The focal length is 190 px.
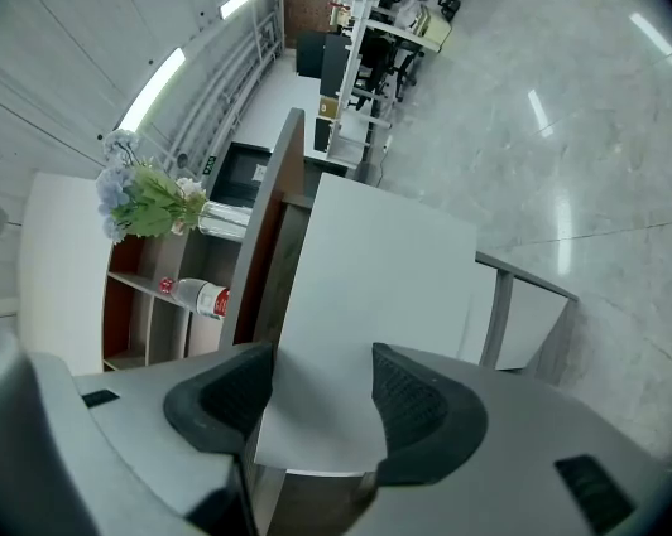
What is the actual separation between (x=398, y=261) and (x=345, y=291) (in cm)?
3.7

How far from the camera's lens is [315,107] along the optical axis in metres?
3.110

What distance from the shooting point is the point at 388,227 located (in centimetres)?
11.3

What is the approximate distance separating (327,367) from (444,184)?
3.959ft

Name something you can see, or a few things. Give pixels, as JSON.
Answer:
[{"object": "drawer", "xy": [315, 515]}]

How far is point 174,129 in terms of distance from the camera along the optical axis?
1658mm

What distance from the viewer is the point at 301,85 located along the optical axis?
3.029 meters

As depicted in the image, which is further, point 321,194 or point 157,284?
point 157,284

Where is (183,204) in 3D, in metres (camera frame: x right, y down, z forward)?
(-0.231, -0.093, 0.227)

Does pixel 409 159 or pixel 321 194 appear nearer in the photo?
pixel 321 194

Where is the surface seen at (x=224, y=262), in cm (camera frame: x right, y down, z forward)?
(-34.9, -1.1, 53.7)

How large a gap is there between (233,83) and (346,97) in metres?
2.514

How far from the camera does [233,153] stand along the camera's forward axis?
3.029 metres

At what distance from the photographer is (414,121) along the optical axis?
4.694 feet

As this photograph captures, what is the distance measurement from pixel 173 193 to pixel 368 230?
11.12 inches

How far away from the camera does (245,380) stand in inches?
3.21

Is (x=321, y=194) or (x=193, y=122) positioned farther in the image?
(x=193, y=122)

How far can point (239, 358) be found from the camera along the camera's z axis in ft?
0.271
